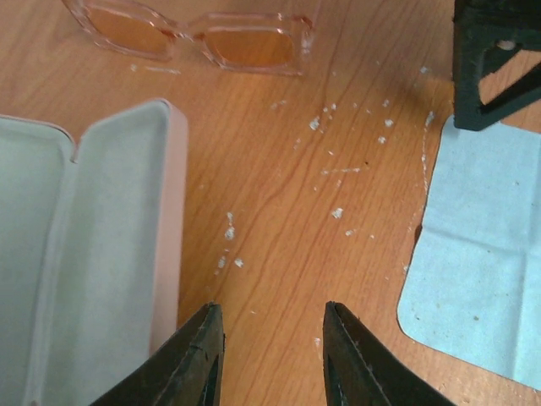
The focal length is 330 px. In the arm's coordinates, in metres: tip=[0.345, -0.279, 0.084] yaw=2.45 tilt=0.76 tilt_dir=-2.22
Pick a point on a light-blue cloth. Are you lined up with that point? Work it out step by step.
Light-blue cloth: at (470, 304)
Spot straight below the gripper: (278, 321)
Gap right in the picture ≈ 0.096 m
Gap up in the picture ≈ 0.008 m
Picture right, in the arm's axes = (cos(yaw), sin(yaw)) = (cos(2.45), sin(2.45)) = (-0.770, 0.638)
Picture up, in the arm's axes = (-sin(yaw), cos(yaw)) = (-0.638, -0.770)
Move = gap right × picture right + gap up × picture up = 0.096 × (-0.770, 0.638) + 0.008 × (-0.638, -0.770) = (-0.079, 0.055) m
Goal = tip + move = (0.345, -0.279) + (-0.079, 0.055) = (0.266, -0.224) m
Distance to move = √((-0.079)² + 0.055²) = 0.096 m
Lined up (within 0.02 m)? 0.096 ≥ 0.02, so no
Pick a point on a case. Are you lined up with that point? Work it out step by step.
Case: at (90, 213)
Spot straight below the gripper: (278, 321)
Gap right in the picture ≈ -0.099 m
Gap up in the picture ≈ 0.053 m
Picture right, in the arm's axes = (cos(yaw), sin(yaw)) = (cos(2.45), sin(2.45)) = (-0.770, 0.638)
Picture up, in the arm's axes = (-sin(yaw), cos(yaw)) = (-0.638, -0.770)
Move = gap right × picture right + gap up × picture up = -0.099 × (-0.770, 0.638) + 0.053 × (-0.638, -0.770) = (0.042, -0.104) m
Goal = tip + move = (0.345, -0.279) + (0.042, -0.104) = (0.387, -0.383) m
Distance to move = √(0.042² + (-0.104)²) = 0.112 m
Lined up (within 0.02 m)? 0.112 ≥ 0.02, so no
